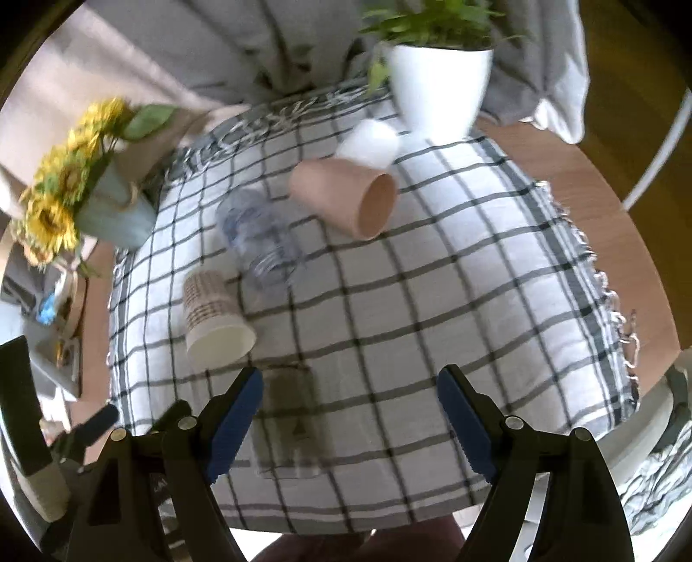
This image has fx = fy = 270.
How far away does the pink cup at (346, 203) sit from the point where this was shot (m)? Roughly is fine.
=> It's 0.25 m away.
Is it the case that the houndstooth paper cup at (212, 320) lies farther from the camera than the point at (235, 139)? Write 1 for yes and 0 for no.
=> 0
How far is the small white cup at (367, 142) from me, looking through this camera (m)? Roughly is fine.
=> It's about 0.29 m away.
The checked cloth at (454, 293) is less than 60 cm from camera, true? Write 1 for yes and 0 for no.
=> 1
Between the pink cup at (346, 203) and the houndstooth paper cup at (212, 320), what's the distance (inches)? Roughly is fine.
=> About 7 in, straight-line.
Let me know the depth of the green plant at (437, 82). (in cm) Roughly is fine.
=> Its depth is about 24 cm.
